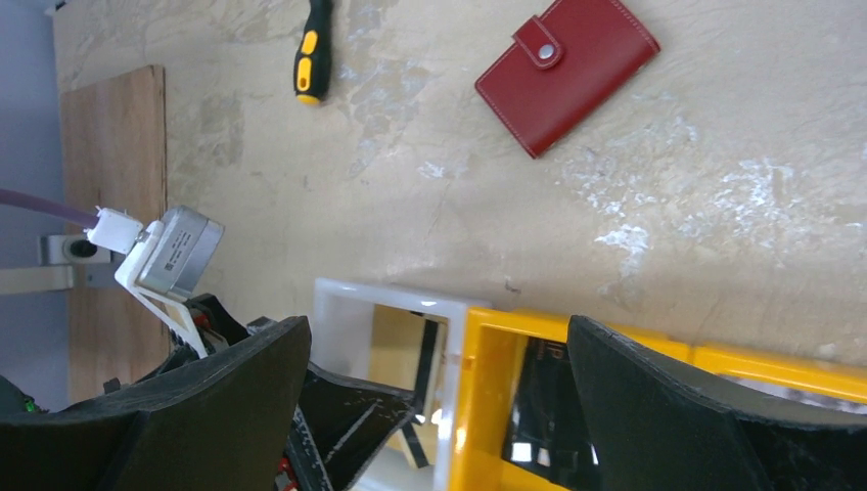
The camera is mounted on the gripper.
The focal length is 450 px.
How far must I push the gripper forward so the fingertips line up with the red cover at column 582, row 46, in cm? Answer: 21.4
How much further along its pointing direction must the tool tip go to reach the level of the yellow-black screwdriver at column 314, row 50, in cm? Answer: 31.9
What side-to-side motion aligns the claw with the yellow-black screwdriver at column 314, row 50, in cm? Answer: left 11.1
